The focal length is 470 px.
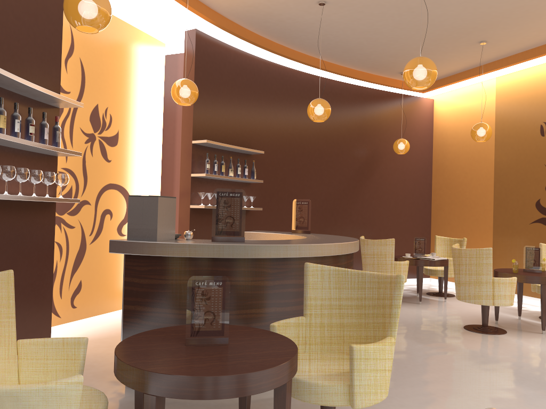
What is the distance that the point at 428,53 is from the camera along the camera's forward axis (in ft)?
25.1

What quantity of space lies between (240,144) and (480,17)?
3703 mm

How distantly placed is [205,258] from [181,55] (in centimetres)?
489

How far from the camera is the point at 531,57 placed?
7.31 m

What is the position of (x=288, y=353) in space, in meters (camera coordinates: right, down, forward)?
(0.07, 0.70, 2.21)

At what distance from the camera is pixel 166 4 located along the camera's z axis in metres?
5.84

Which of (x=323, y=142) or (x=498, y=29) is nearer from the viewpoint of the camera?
(x=498, y=29)

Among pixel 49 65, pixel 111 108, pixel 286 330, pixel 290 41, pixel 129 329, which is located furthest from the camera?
pixel 290 41

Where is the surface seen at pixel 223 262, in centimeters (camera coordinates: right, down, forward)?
(-36, 42, 346)

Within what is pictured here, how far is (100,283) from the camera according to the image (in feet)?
19.4

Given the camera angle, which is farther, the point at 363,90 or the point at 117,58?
the point at 363,90

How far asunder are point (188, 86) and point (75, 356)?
3.39m

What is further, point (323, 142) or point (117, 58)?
point (323, 142)

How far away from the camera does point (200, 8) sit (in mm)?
6005

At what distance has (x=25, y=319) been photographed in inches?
157

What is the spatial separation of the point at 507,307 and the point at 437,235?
2.52 metres

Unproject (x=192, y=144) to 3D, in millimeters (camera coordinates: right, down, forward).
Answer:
(-1080, -814, 6362)

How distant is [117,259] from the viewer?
616cm

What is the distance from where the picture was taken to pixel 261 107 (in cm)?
753

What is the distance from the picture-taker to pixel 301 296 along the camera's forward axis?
3.70 metres

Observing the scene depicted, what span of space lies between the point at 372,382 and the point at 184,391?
1.04 metres

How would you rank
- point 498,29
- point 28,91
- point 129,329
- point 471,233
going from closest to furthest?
point 129,329 < point 28,91 < point 498,29 < point 471,233

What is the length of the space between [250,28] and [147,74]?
1.62m
